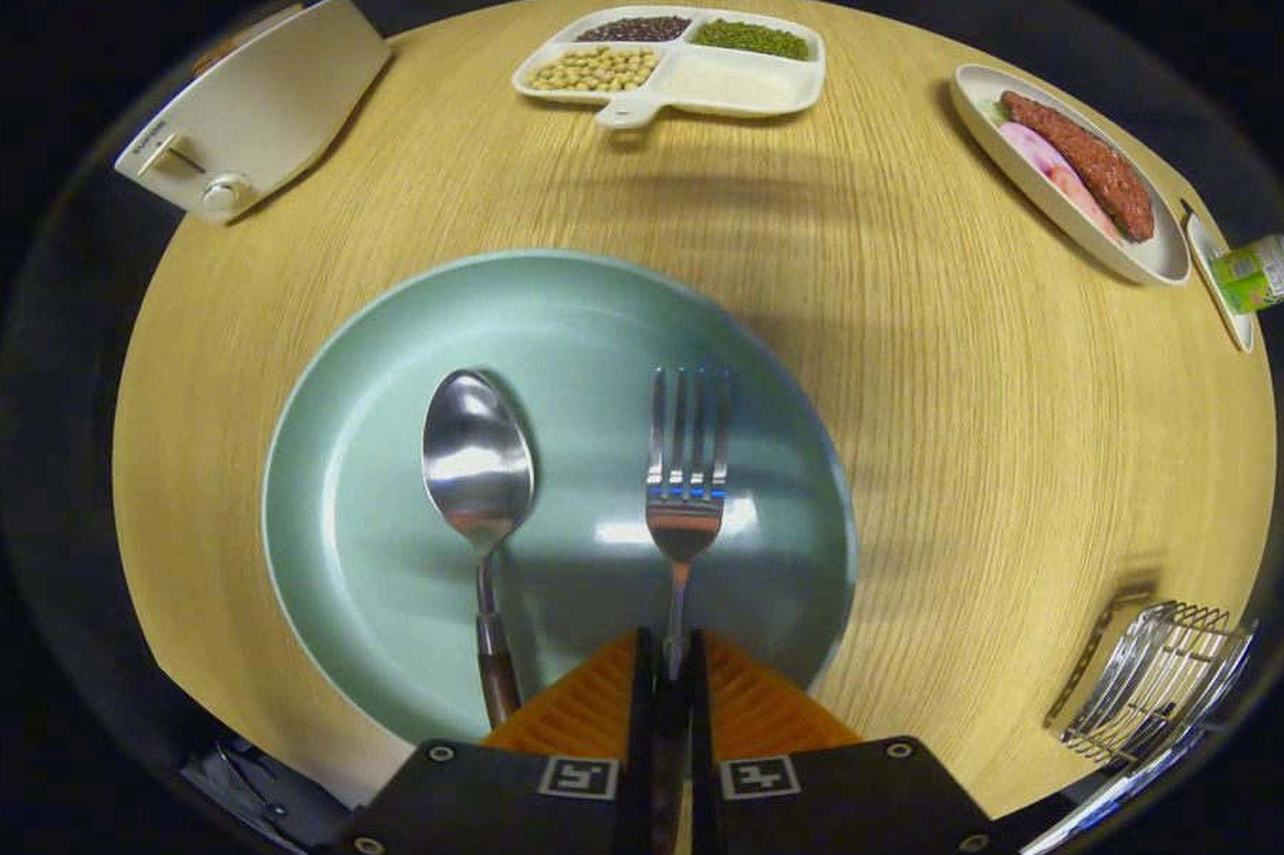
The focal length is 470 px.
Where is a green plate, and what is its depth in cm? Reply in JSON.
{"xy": [563, 321], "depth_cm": 15.2}
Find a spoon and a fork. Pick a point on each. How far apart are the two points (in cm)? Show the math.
Spoon: at (473, 442), depth ≈ 14.8 cm
Fork: at (689, 477), depth ≈ 14.7 cm
Gap across the image ≈ 7.4 cm
Depth gap = 14.8 - 14.7 = 0.1 cm
Straight-line distance = √(gap across the image² + depth gap²) = √(7.4² + 0.1²) = 7.4 cm
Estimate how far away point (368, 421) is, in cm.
15.4
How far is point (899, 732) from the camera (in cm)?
15.3
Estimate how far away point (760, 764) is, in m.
0.065
